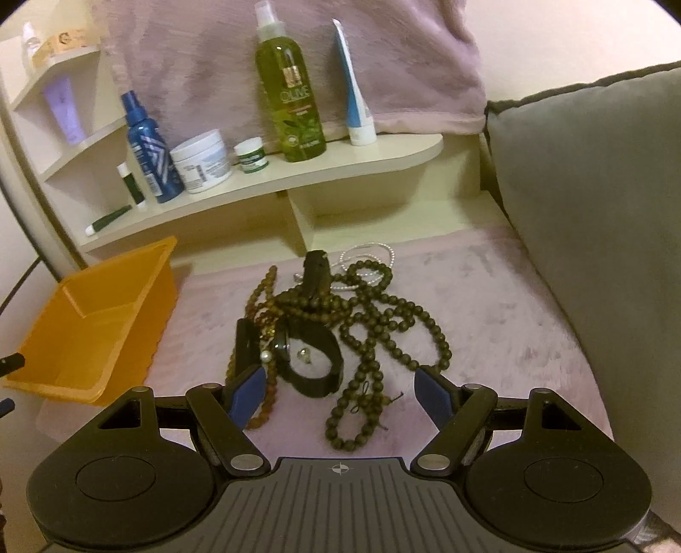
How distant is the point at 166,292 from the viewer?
12.52 inches

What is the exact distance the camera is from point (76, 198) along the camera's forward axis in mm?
339

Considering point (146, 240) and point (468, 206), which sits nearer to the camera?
point (468, 206)

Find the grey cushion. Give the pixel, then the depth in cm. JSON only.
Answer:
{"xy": [596, 238], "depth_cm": 16.3}

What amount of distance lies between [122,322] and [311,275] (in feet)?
0.93

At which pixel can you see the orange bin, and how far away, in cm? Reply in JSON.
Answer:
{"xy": [90, 323], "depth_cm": 36.4}

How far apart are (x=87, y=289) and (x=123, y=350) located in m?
0.24

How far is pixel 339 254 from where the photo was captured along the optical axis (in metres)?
0.34

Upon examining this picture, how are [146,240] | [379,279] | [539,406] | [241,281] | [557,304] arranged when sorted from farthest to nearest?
[146,240]
[241,281]
[379,279]
[557,304]
[539,406]

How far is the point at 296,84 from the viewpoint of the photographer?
25.8 cm

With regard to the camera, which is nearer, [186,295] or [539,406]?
[539,406]

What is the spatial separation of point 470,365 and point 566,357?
8.0 centimetres

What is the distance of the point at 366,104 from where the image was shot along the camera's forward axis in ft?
1.00

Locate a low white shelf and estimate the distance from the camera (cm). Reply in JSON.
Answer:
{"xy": [349, 164], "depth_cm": 27.7}

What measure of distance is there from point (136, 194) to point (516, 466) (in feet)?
1.55

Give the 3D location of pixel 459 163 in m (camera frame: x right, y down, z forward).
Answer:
(0.148, -0.164, 0.359)

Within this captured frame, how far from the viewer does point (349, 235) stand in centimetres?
37.4

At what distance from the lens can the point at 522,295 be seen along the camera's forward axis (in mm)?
245

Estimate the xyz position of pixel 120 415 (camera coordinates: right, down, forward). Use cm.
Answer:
(-6.0, 3.3, 6.6)

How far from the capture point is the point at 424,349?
233 mm
